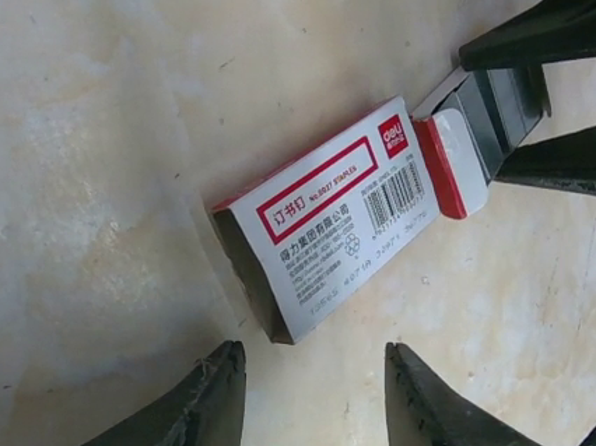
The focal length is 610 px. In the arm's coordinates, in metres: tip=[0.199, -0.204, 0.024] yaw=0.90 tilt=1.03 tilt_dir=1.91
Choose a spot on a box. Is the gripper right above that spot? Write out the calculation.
Box: pixel (325, 220)
Going straight down, the gripper lands at: (280, 351)
Offset right in the image ≈ 0.006 m
Offset up in the image ≈ 0.034 m
Image right, in the arm's axes = (cos(yaw), sin(yaw)) = (cos(0.90), sin(0.90)) = (0.622, 0.783)
Image up, in the arm's axes = (-sin(yaw), cos(yaw)) = (-0.783, 0.622)
Move = offset right · image right + offset up · image up = 0.006 · (0.622, 0.783) + 0.034 · (-0.783, 0.622) = (-0.023, 0.026) m
Target = tip + move = (0.199, -0.204) + (-0.023, 0.026) = (0.176, -0.178) m
Distance to move = √((-0.023)² + 0.026²) = 0.035 m
Lined up (within 0.02 m)? 0.035 ≥ 0.02, so no
